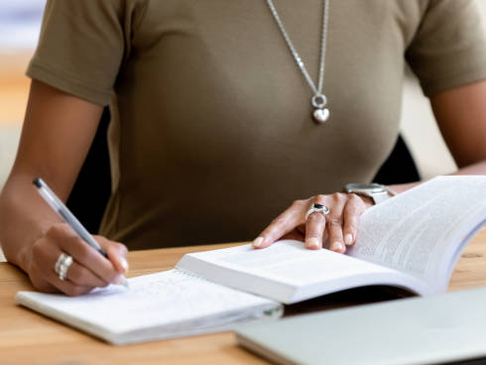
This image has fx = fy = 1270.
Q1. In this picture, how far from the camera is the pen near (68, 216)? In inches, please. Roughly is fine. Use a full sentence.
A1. In this image, the depth of the pen near (68, 216) is roughly 44 inches.

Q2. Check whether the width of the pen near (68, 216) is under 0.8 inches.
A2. Yep

